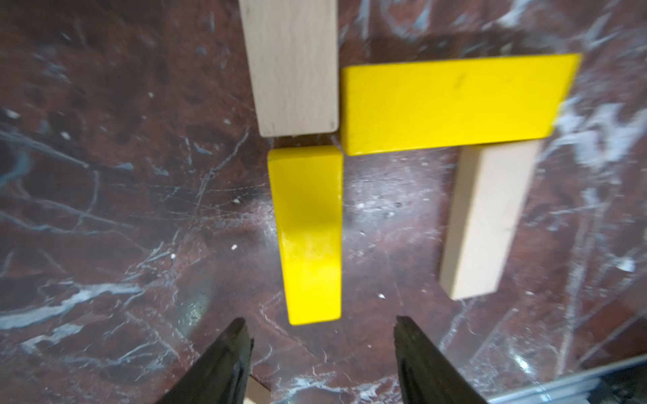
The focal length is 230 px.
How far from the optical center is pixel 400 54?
0.298 feet

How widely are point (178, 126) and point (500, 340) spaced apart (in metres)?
0.273

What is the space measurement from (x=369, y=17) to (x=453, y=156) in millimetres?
71

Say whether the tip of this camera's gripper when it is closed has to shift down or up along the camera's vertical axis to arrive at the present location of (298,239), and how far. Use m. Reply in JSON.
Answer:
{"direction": "up", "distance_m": 0.034}

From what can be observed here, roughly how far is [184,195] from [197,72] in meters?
0.049

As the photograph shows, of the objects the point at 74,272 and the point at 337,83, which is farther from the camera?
the point at 74,272

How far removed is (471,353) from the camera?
197 mm

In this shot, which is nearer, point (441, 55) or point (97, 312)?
point (441, 55)

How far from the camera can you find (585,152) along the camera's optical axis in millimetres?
123

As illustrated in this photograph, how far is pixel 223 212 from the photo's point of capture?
0.360 ft

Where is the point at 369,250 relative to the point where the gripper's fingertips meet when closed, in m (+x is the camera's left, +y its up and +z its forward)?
(-0.027, 0.024, 0.037)

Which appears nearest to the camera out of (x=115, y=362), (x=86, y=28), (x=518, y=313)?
(x=86, y=28)

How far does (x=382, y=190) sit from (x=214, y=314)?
12.1 cm

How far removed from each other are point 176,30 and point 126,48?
0.060ft

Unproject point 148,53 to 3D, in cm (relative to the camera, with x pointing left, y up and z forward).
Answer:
(6.2, 4.9, 8.0)

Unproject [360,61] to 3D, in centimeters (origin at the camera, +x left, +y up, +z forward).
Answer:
(-1.5, 5.2, 9.0)

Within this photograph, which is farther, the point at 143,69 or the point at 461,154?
the point at 461,154

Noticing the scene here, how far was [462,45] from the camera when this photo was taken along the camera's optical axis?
0.304 ft

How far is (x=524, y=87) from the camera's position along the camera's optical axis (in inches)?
3.46

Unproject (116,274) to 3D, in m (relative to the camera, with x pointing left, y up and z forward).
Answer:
(0.106, -0.036, 0.117)

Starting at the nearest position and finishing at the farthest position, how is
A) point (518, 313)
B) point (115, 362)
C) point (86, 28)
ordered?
point (86, 28)
point (115, 362)
point (518, 313)

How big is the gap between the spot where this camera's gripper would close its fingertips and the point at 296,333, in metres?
0.071

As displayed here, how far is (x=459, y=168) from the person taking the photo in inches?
4.50

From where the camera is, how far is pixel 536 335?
19.9cm

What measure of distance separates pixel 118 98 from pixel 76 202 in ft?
0.164

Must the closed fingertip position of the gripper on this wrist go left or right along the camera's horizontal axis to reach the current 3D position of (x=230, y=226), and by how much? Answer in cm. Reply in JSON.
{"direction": "left", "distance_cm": 4.6}

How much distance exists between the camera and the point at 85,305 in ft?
0.400
